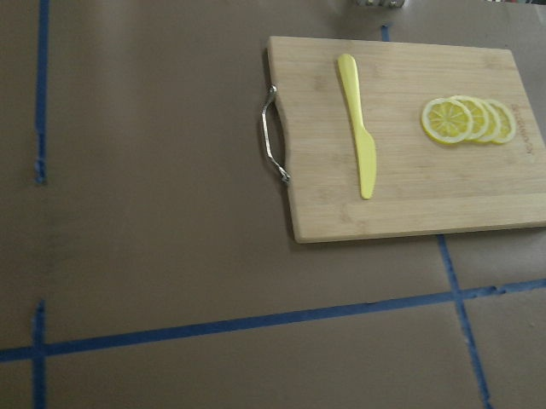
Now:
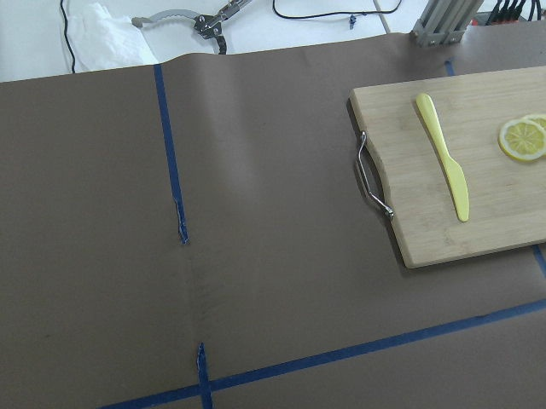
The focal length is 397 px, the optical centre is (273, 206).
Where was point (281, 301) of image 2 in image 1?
[146, 263]
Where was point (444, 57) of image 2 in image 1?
[381, 20]
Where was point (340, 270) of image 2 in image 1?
[221, 236]
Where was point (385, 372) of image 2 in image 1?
[250, 352]
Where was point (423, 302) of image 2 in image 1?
[307, 281]
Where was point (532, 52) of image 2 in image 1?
[476, 31]
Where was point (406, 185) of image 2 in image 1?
[311, 151]
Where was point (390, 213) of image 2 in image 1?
[286, 179]
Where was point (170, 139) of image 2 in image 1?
[45, 61]
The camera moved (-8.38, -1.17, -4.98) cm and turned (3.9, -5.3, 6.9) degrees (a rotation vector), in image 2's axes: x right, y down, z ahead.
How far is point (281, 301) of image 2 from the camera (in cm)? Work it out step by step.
Match in image 1: (146, 263)
Lens distortion: small
With the camera's turn undone = (146, 263) rotated by (-3.9, 5.3, -6.9) degrees = (193, 302)
Shift in x = 193 - 281 = -88 px
Pixels from centre = 193 - 273 = -80 px
Depth = (focal length * move right - pixels from centre * move ahead) / shift = (397 * (-8.38) - (-80) * (-4.98)) / (-88) = (-3326.86 - 398.4) / (-88) = -3725.26 / (-88) = 42.3 cm
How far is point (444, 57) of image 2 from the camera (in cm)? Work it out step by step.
Match in image 1: (381, 20)
Lens distortion: small
With the camera's turn undone = (381, 20) rotated by (-3.9, 5.3, -6.9) degrees = (396, 34)
Shift in x = 396 - 444 = -48 px
Pixels from centre = 396 - 273 = 123 px
Depth = (focal length * move right - pixels from centre * move ahead) / shift = (397 * (-8.38) - 123 * (-4.98)) / (-48) = (-3326.86 - (-612.54)) / (-48) = -2714.32 / (-48) = 56.5 cm
